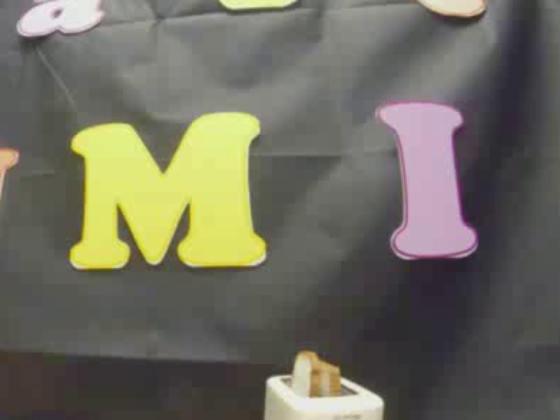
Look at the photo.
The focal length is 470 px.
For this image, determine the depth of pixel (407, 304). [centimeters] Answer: Approximately 72.3 cm.
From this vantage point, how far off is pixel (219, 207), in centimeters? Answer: Approximately 78.6 cm.
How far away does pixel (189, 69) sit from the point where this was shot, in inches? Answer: Approximately 34.5 in.
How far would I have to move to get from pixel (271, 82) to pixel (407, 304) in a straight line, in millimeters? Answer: Approximately 511 mm.
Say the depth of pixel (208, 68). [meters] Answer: Approximately 0.875 m.
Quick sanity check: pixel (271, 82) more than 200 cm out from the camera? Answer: Nope.
